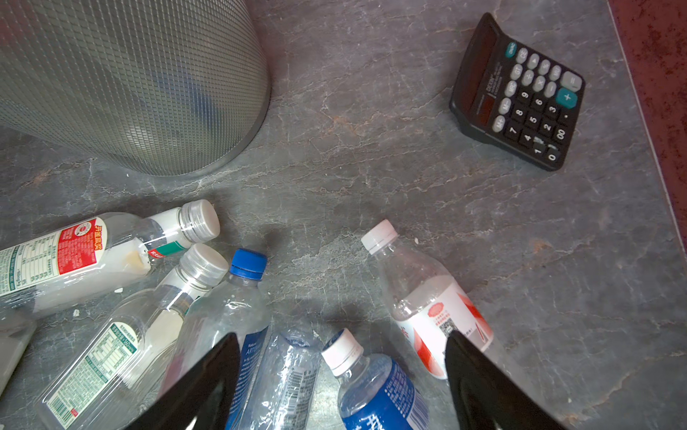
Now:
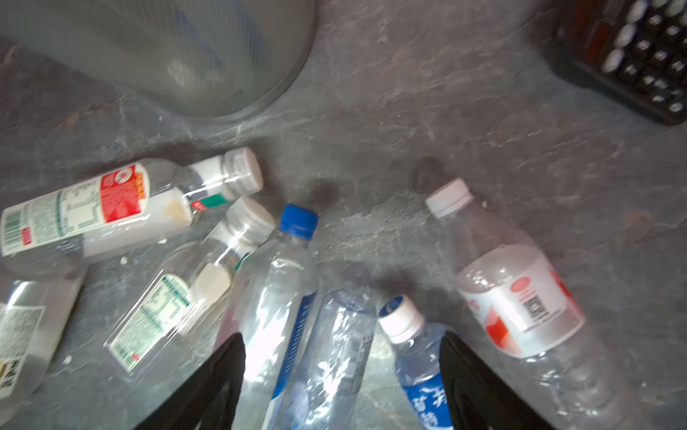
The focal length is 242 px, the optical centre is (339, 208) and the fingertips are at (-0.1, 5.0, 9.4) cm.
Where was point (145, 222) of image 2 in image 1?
[100, 272]
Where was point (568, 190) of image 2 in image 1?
[483, 225]
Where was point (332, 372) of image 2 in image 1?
[275, 410]
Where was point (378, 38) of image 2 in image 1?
[321, 107]
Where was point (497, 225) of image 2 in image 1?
[424, 259]
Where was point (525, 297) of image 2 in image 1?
[440, 321]
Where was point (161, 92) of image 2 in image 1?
[125, 155]
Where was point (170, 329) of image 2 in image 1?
[114, 377]
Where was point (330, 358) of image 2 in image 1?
[273, 396]
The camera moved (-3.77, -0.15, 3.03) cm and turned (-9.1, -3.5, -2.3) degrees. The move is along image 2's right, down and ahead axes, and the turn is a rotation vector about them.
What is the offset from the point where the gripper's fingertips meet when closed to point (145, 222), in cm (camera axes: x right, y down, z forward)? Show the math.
In image 1: (100, 272)
Lens distortion: small
Without the rotation = (100, 272) rotated by (9.1, 3.5, 2.3) degrees = (131, 221)
Parallax in x = 131 - 145 = -14 px
Pixels from centre = 131 - 339 = -208 px
Depth = (focal length · move right - pixels from centre · move ahead) / parallax = (242 · (-3.77) - (-208) · 3.03) / (-14) = (-912.34 - (-630.24)) / (-14) = -282.1 / (-14) = 20.2 cm
Right of the camera = (x - centre x) · depth / focal length = (145 - 339) · 20.2 / 242 = -16.2 cm
Down from the camera = (y - centre y) · depth / focal length = (222 - 208) · 20.2 / 242 = 1.2 cm
Offset = (right, down, depth) - fingertips = (-16.2, 1.2, 20.2) - (-0.1, 5.0, 9.4) = (-16.1, -3.8, 10.8) cm
Between the fingers? no
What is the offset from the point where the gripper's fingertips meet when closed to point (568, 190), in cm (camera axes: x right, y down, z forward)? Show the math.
In image 1: (483, 225)
Lens distortion: small
Without the rotation = (483, 225) rotated by (9.1, 3.5, 2.3) degrees = (504, 193)
Parallax in x = 504 - 568 = -64 px
Pixels from centre = 504 - 339 = 165 px
Depth = (focal length · move right - pixels from centre · move ahead) / parallax = (242 · (-3.77) - 165 · 3.03) / (-64) = (-912.34 - 499.95) / (-64) = -1412.29 / (-64) = 22.1 cm
Right of the camera = (x - centre x) · depth / focal length = (568 - 339) · 22.1 / 242 = 20.9 cm
Down from the camera = (y - centre y) · depth / focal length = (190 - 208) · 22.1 / 242 = -1.6 cm
Offset = (right, down, depth) - fingertips = (20.9, -1.6, 22.1) - (-0.1, 5.0, 9.4) = (21.0, -6.6, 12.7) cm
Between the fingers? no
